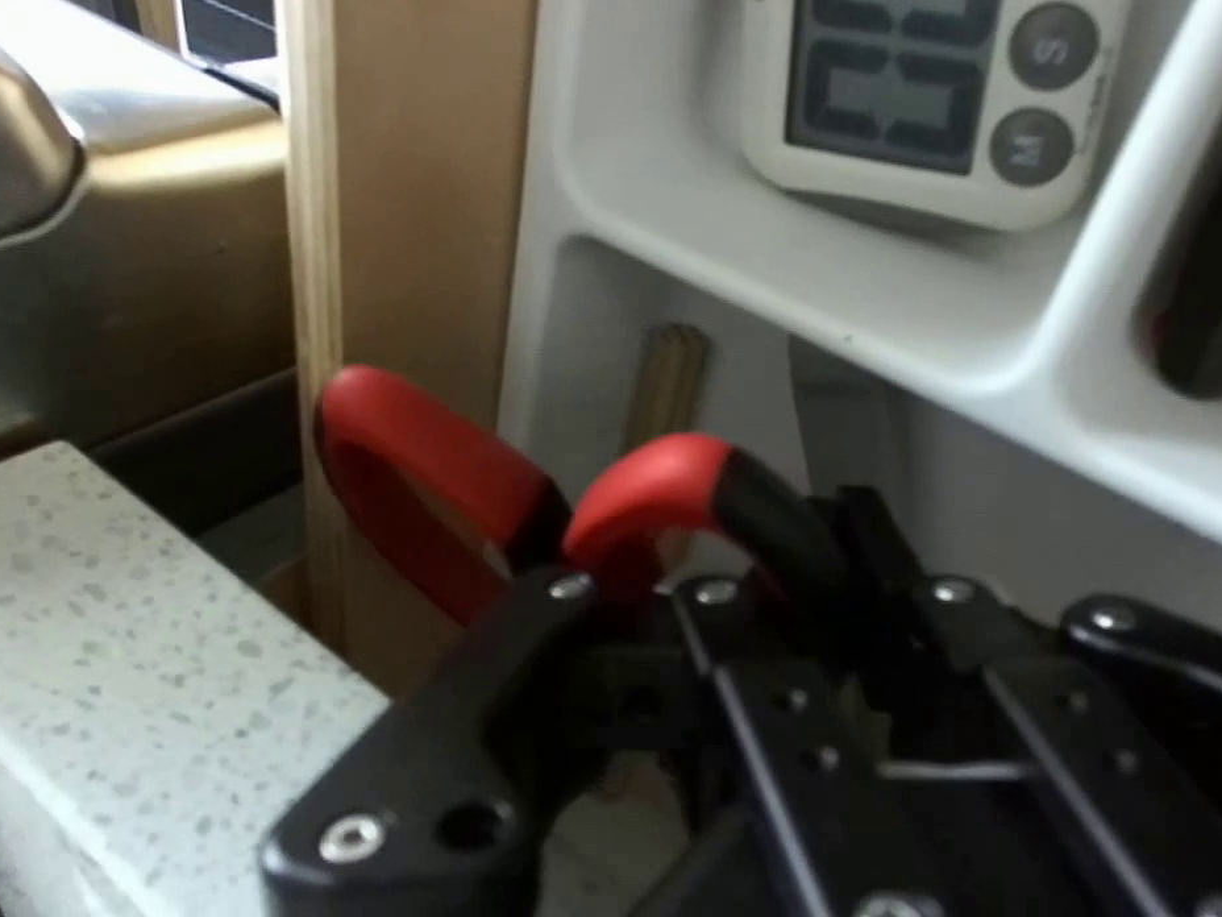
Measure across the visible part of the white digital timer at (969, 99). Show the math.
Real span ≈ 6.1 cm
Opposite edges: (743, 99), (1105, 99)
Span in pixels = 1105 − 743 = 362 px
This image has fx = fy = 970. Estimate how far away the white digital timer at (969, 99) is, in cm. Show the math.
Distance = focal length × real span / span in pixels = 970 × 6.1 / 362 = 16.3 cm
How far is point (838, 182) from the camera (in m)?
0.176
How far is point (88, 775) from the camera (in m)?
0.123
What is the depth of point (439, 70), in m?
0.155
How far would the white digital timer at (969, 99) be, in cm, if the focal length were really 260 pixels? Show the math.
Distance = focal length × real span / span in pixels = 260 × 6.1 / 362 = 4.4 cm
